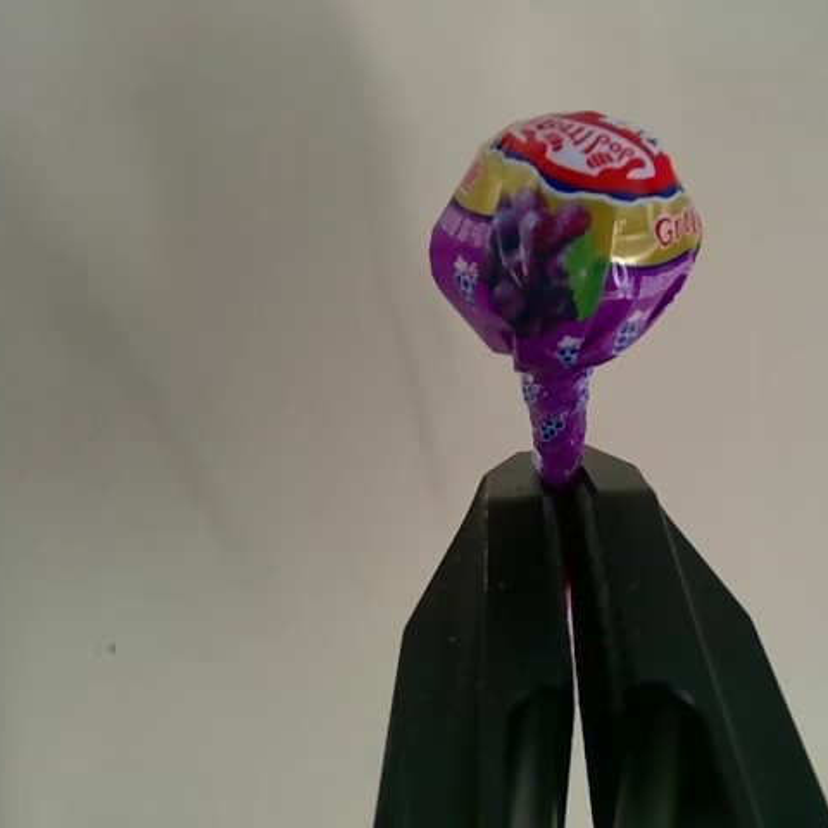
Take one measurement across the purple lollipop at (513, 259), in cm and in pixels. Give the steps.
Physical size ~ 2.7 cm
Opposite edges: (440, 217), (642, 334)
Size in pixels = sqrt((642 - 440)**2 + (334 - 217)**2) = 233 px
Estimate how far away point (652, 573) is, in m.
0.068
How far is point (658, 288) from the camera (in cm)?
7.2
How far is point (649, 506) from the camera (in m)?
0.078
